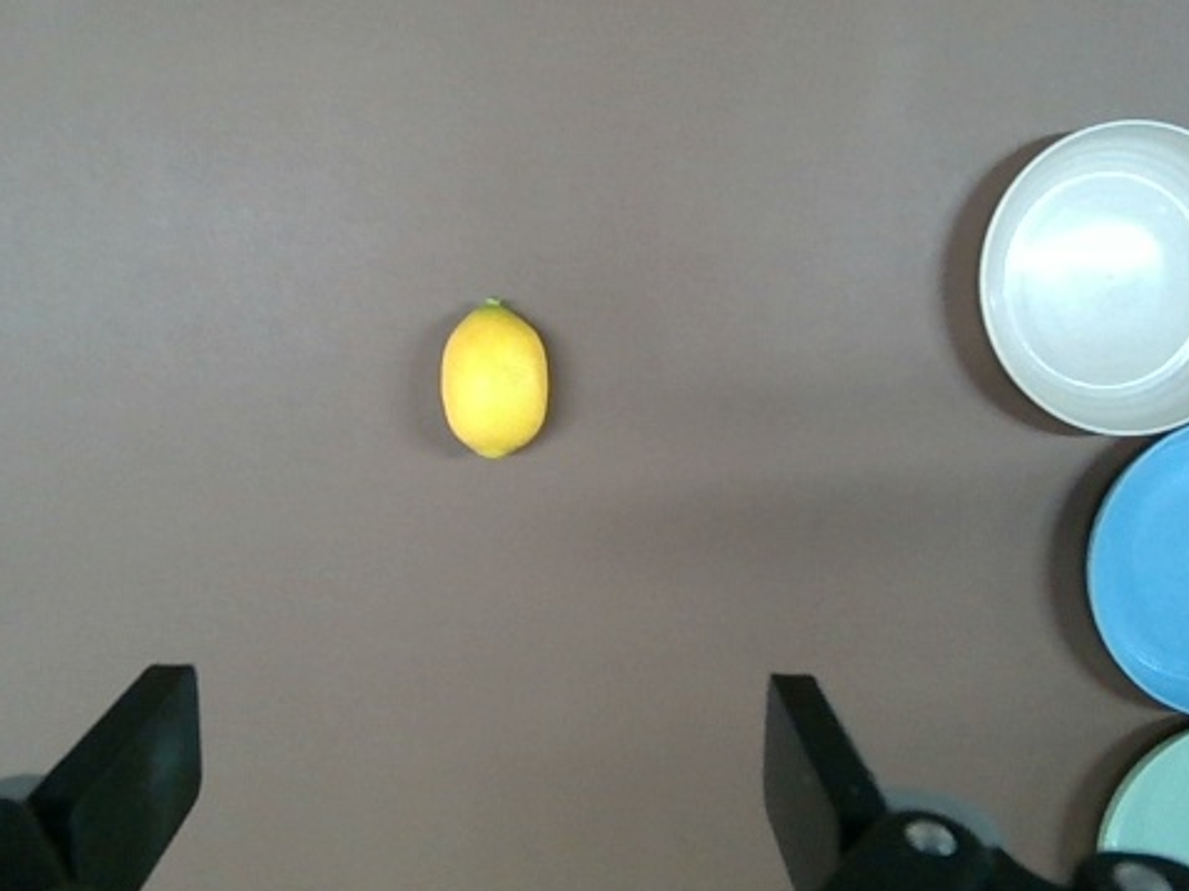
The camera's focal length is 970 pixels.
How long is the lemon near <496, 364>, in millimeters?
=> 93 millimeters.
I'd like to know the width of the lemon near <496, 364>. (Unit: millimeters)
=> 60 millimeters.
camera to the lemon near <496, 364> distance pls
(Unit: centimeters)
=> 54.7 centimeters.
